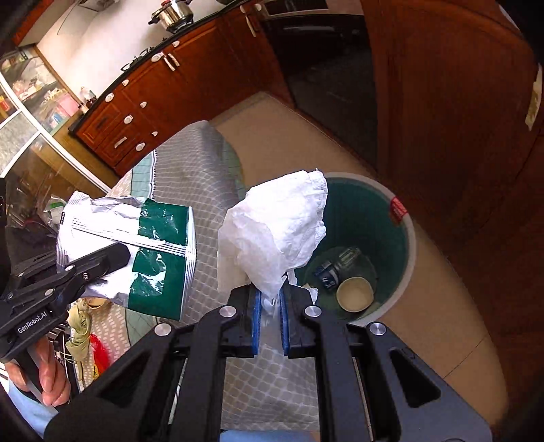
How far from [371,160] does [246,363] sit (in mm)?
704

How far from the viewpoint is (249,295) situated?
88 millimetres

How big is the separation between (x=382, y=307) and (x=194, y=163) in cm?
37.4

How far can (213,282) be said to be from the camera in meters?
0.230

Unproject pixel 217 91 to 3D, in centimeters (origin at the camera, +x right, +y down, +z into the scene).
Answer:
(-35.2, -87.0, 120.2)

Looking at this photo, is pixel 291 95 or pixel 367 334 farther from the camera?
pixel 291 95

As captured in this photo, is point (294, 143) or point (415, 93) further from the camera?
point (294, 143)

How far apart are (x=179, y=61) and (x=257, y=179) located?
934 mm

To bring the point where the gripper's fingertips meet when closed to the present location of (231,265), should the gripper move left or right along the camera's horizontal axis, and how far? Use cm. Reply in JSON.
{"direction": "left", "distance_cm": 2.0}

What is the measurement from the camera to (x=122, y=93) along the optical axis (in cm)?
89.9

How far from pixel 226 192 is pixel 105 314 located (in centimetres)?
34.1

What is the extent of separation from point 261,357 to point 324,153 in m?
0.898

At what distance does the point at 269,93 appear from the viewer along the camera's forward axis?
1239 mm

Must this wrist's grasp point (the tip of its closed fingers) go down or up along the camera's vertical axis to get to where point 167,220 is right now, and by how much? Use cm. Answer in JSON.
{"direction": "up", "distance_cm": 3.6}

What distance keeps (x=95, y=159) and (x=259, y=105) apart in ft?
4.219

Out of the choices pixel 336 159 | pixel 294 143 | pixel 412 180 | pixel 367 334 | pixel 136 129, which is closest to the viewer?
pixel 367 334

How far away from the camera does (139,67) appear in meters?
0.830

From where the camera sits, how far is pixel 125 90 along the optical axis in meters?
0.897

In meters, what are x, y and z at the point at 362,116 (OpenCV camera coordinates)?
(0.280, -0.307, 0.524)

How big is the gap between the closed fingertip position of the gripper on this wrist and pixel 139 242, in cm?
10.1

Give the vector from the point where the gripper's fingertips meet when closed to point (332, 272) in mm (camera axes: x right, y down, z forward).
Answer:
(129, 74, 280)

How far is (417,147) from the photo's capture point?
0.376 m

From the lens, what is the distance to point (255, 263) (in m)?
0.090

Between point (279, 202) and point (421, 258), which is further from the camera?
point (421, 258)

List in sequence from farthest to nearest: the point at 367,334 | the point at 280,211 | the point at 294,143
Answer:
1. the point at 294,143
2. the point at 280,211
3. the point at 367,334

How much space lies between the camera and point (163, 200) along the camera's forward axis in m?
0.353

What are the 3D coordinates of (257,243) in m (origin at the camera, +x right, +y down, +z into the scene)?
(-0.005, 0.010, 0.088)
